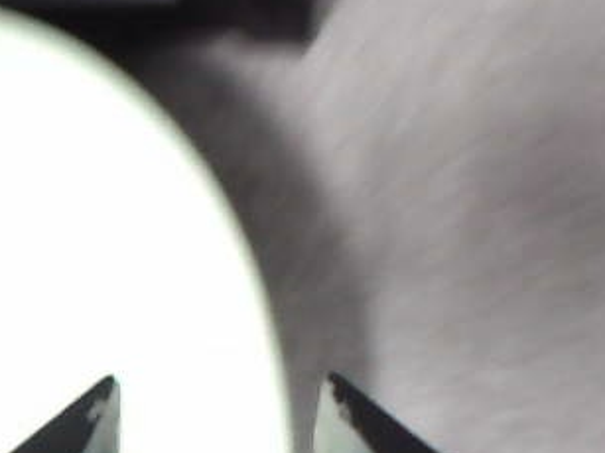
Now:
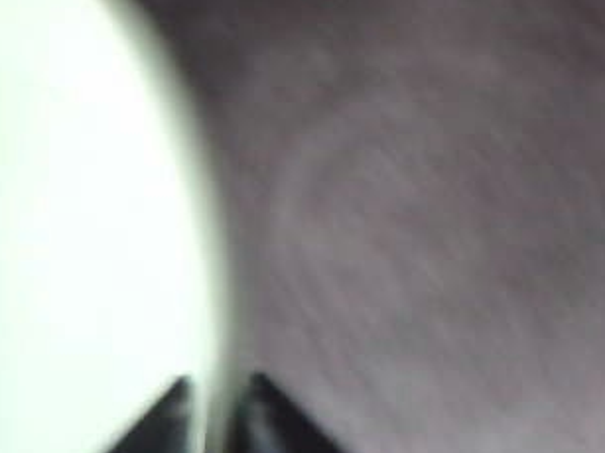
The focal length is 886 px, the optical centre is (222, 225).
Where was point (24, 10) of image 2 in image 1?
out of view
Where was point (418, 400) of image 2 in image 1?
out of view
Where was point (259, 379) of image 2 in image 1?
on the gripper
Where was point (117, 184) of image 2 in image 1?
out of view
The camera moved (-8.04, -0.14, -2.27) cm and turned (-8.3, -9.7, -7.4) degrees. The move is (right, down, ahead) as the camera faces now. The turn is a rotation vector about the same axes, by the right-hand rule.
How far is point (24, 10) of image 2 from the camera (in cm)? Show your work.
Same point in image 1: out of view, so can't triangulate
Depth ≈ 18.5 cm
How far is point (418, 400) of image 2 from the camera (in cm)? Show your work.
Same point in image 1: out of view, so can't triangulate
Depth ≈ 26.1 cm
